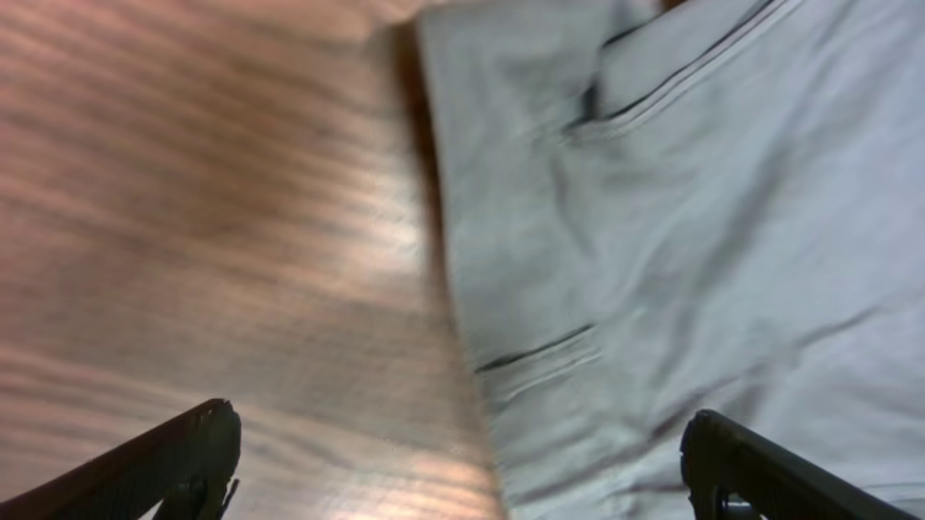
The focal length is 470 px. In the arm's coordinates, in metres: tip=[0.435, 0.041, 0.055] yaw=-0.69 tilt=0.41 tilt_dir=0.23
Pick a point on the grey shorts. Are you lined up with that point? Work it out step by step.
Grey shorts: pixel (682, 146)
Spot straight below the gripper: (412, 339)
Gap right in the image ≈ 0.096 m
Gap up in the image ≈ 0.065 m
Image right, in the arm's axes = (cos(yaw), sin(yaw)) = (cos(-0.69), sin(-0.69)) = (0.771, -0.637)
Image up, in the arm's axes = (-sin(yaw), cos(yaw)) = (0.637, 0.771)
Move = gap right × image right + gap up × image up = 0.096 × (0.771, -0.637) + 0.065 × (0.637, 0.771) = (0.115, -0.011) m
Target = tip + move = (0.435, 0.041) + (0.115, -0.011) = (0.550, 0.030) m
Distance to move = √(0.115² + (-0.011)²) = 0.116 m
Lined up (within 0.02 m)? 0.116 ≥ 0.02, so no
